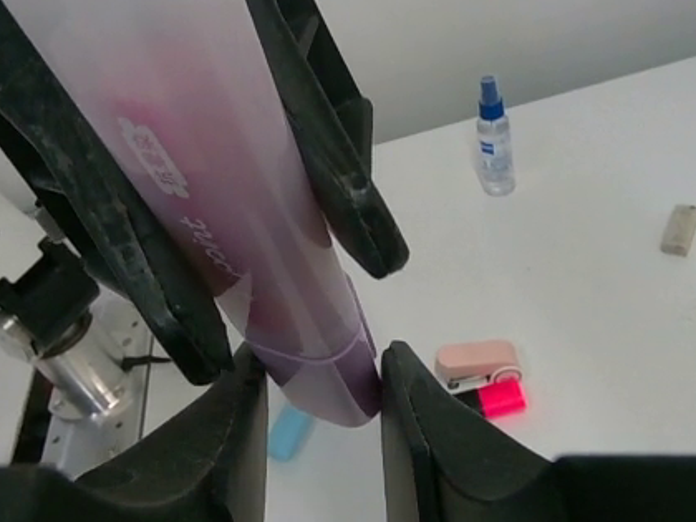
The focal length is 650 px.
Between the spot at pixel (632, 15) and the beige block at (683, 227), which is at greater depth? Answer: spot at pixel (632, 15)
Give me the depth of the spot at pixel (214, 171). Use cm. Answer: 9
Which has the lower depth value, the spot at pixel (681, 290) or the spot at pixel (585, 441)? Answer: spot at pixel (585, 441)
